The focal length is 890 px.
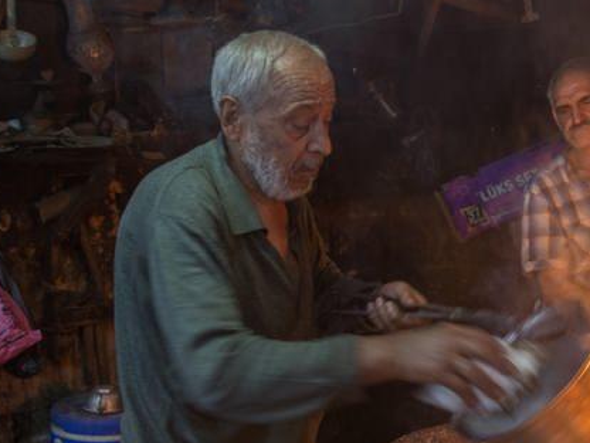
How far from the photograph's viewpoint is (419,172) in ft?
26.0

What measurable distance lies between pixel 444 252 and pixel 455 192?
94 centimetres

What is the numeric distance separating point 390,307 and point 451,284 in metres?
5.39

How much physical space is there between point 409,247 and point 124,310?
5.77m

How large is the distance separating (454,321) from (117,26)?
5.24 meters

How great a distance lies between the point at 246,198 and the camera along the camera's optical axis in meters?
2.97

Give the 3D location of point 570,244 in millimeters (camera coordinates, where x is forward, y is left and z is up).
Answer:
(5304, -1696, -144)

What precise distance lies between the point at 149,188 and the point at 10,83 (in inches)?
180

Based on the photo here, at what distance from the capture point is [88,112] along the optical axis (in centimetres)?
723

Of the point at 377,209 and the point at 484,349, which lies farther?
the point at 377,209

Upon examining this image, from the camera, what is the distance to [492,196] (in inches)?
295

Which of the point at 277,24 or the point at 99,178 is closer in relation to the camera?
the point at 277,24

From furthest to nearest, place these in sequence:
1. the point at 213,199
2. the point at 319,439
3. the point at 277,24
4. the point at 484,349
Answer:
the point at 319,439
the point at 277,24
the point at 213,199
the point at 484,349

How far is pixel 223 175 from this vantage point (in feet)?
9.79

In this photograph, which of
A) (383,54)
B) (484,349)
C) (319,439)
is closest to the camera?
(484,349)

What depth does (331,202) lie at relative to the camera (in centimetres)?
829

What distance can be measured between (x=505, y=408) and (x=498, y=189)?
5.23 m

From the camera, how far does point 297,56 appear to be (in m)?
2.98

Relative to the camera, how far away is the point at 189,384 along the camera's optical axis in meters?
2.52

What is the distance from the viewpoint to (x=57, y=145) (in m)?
6.30

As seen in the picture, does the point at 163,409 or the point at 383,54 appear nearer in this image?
the point at 163,409

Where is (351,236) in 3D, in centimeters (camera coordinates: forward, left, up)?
(842, -54, -14)

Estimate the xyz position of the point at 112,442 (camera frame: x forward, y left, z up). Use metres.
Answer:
(5.73, 1.11, -1.37)
